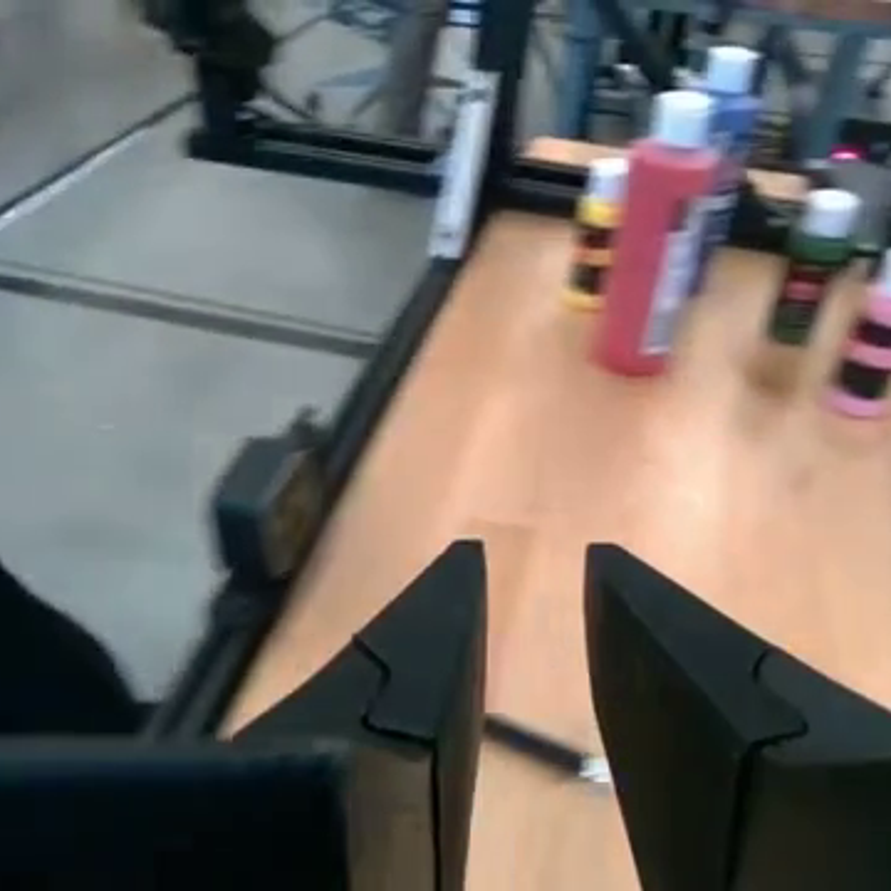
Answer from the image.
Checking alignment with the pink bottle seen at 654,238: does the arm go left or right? I'm going with right.
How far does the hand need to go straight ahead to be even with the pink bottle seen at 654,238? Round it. Roughly 37 cm ahead of the tips.
